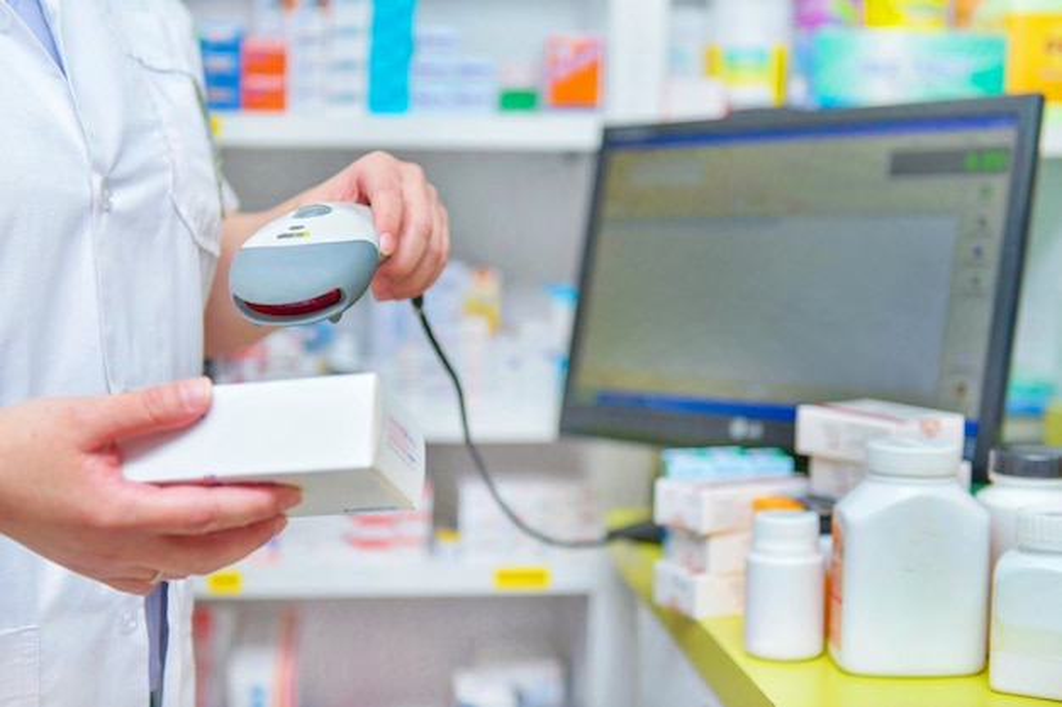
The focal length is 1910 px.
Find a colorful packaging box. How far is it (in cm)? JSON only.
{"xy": [905, 66], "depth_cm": 160.3}
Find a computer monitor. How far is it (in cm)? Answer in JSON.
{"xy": [801, 272], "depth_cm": 137.3}
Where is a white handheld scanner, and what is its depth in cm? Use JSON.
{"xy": [306, 265], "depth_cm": 98.0}
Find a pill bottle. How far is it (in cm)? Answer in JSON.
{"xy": [910, 567], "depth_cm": 107.6}
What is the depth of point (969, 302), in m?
1.262
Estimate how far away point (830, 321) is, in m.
1.350
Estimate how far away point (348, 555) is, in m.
1.630
